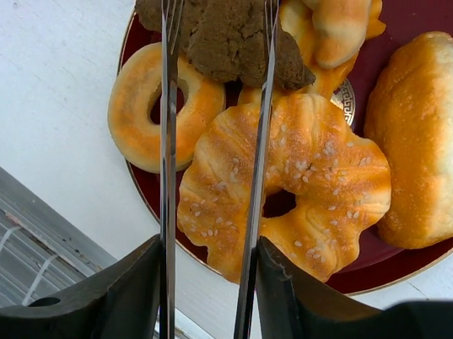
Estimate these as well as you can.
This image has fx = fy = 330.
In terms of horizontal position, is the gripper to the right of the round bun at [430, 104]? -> No.
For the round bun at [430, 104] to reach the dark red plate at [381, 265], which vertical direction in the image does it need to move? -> Down.
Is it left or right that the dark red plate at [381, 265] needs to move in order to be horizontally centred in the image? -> Left.
